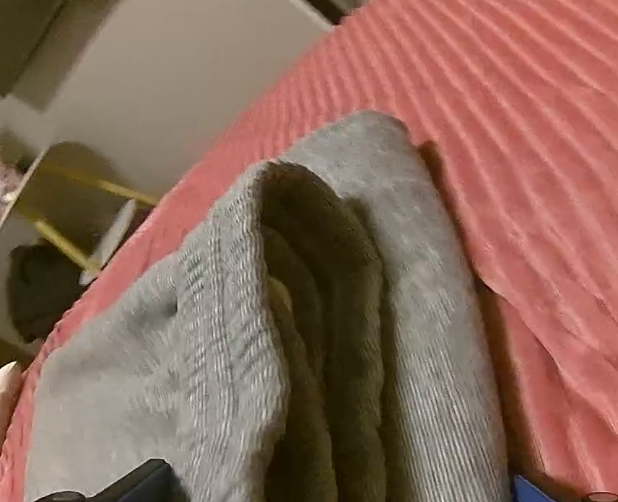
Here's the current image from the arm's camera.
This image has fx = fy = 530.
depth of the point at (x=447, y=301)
17.2 cm

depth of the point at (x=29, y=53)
171.3 cm

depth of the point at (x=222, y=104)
200.1 cm

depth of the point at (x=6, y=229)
222.8 cm

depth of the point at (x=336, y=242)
17.0 cm

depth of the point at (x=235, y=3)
175.2 cm

